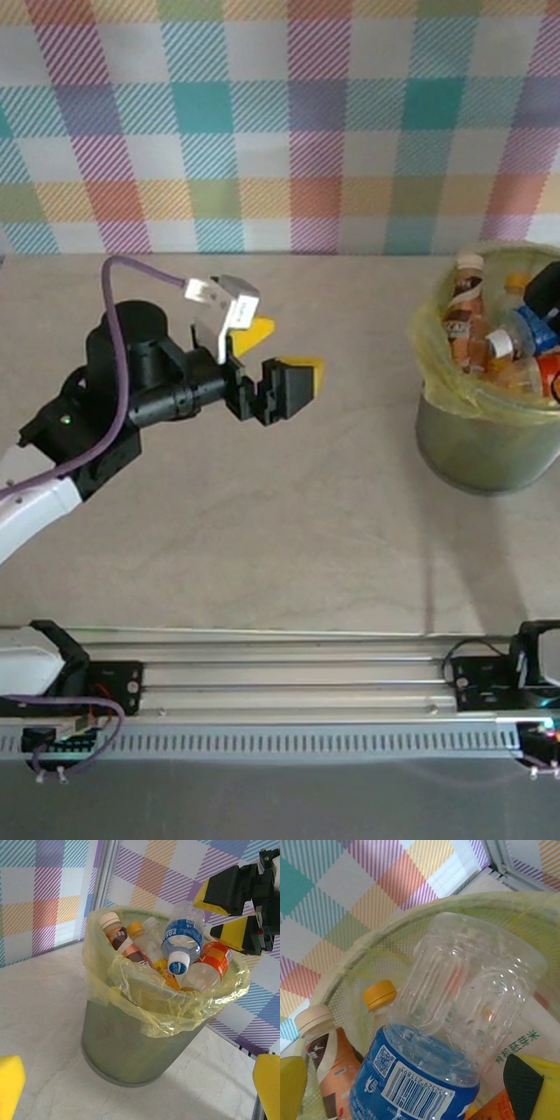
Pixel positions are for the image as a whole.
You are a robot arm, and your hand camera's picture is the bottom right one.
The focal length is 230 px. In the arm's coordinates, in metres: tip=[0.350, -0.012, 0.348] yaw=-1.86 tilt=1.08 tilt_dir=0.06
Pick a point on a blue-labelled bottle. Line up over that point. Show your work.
Blue-labelled bottle: pixel (422, 1085)
Spot straight below the gripper: (440, 1075)
Offset right in the picture ~ -0.008 m
Offset up in the picture ~ -0.004 m
Picture right, in the arm's axes = (cos(yaw), sin(yaw)) = (cos(-1.86), sin(-1.86)) = (-0.285, -0.958)
Picture up, in the arm's axes = (-sin(yaw), cos(yaw)) = (0.958, -0.285)
Move = offset right * picture right + offset up * picture up = -0.008 * (-0.285, -0.958) + (-0.004) * (0.958, -0.285) = (-0.002, 0.009) m
New position = tip + move = (0.350, -0.012) + (-0.002, 0.009) = (0.348, -0.003) m
Distance to move = sqrt((-0.002)**2 + 0.009**2) = 0.009 m
Lined up before moving (within 0.02 m)? 0.009 < 0.02, so yes
